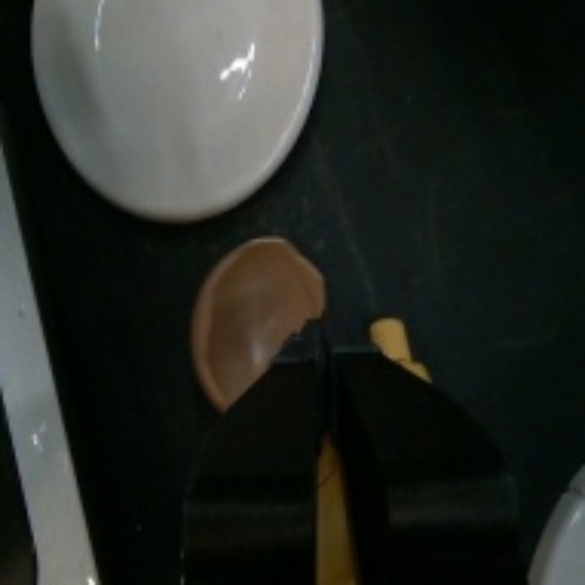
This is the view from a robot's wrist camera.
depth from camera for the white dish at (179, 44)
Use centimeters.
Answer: Roughly 16.7 cm
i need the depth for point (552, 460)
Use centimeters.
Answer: Roughly 16.4 cm
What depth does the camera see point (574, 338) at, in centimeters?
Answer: Roughly 16.8 cm
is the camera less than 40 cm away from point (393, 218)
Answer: Yes
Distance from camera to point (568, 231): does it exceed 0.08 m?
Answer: Yes
